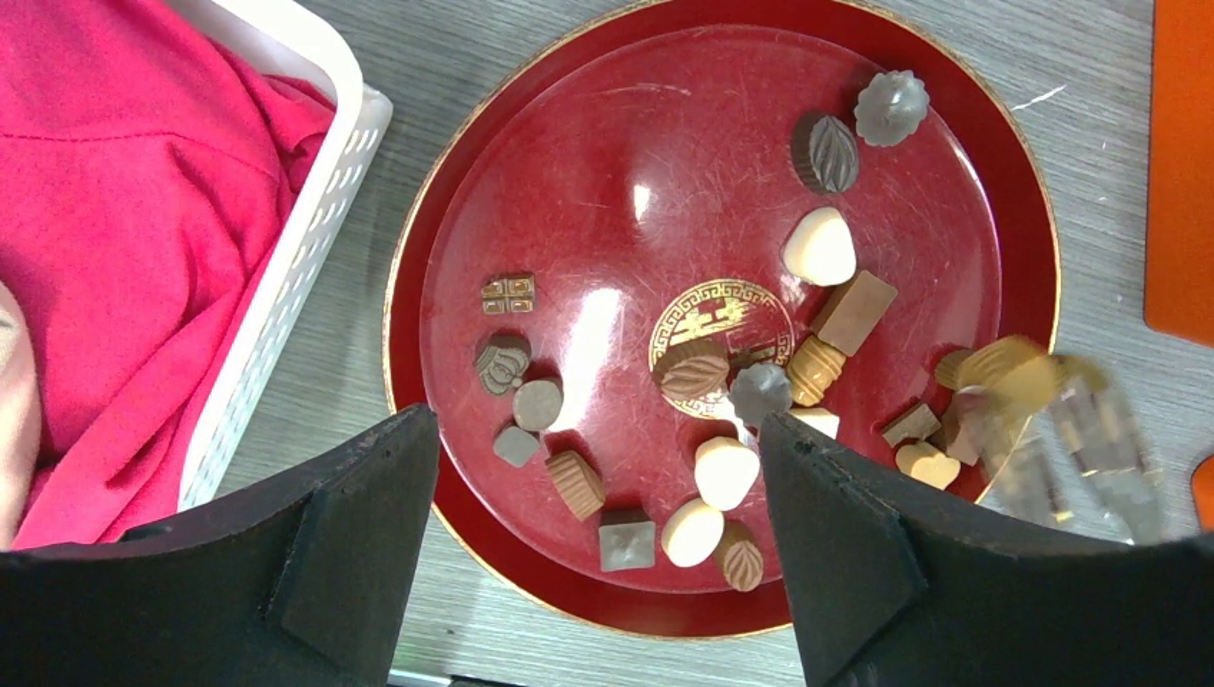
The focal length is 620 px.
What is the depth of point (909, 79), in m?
0.242
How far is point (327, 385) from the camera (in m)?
0.289
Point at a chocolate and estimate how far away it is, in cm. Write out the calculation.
Position in the image: (574, 478)
Edges: (558, 454), (596, 511)
Apparent size = √((596 - 558)² + (511 - 454)²) = 69 px
True size ≈ 3.4 cm
Distance from the camera = focal length · true size / apparent size = 620 · 3.4 / 69 = 30.6 cm
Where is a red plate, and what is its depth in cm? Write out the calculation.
Position in the image: (613, 185)
Edges: (464, 544), (933, 46)
Apparent size = √((933 - 464)² + (544 - 46)²) = 684 px
True size ≈ 29.3 cm
Distance from the camera = focal length · true size / apparent size = 620 · 29.3 / 684 = 26.6 cm
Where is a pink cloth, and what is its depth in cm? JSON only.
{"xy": [158, 142], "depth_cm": 18.6}
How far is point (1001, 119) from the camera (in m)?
0.249
